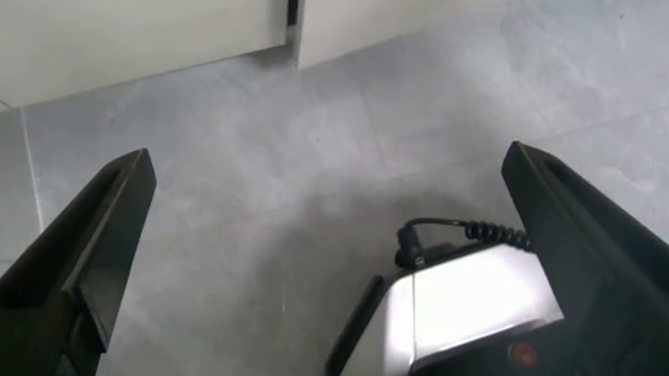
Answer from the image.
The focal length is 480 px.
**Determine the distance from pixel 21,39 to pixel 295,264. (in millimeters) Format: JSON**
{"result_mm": 468}

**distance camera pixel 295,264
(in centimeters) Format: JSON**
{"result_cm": 73.4}

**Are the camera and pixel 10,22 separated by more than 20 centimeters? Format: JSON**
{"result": true}

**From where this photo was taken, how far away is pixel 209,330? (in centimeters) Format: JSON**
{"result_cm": 69.9}

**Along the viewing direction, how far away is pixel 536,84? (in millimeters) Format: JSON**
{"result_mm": 852}

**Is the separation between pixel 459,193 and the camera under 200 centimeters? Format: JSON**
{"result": true}

